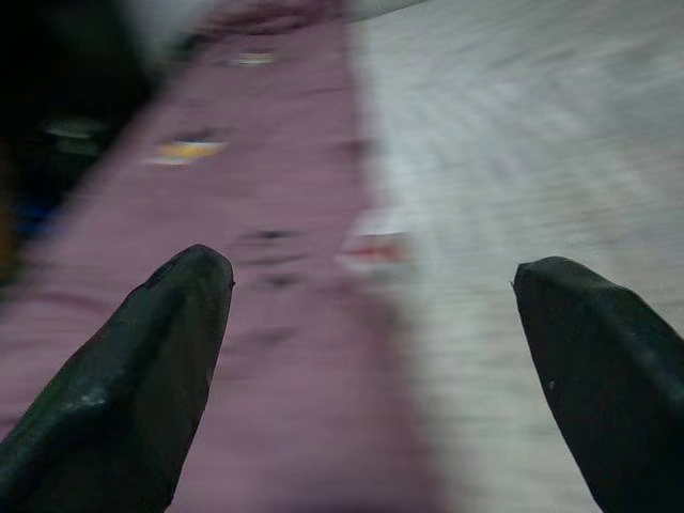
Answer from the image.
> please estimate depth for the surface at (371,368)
24.2 cm from the camera.
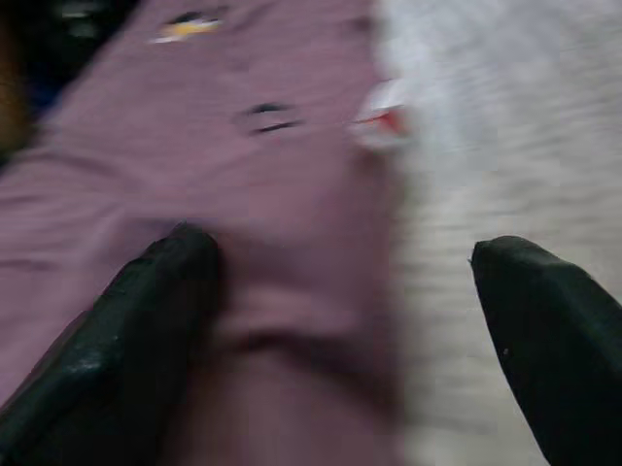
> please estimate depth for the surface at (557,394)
6.8 cm from the camera.
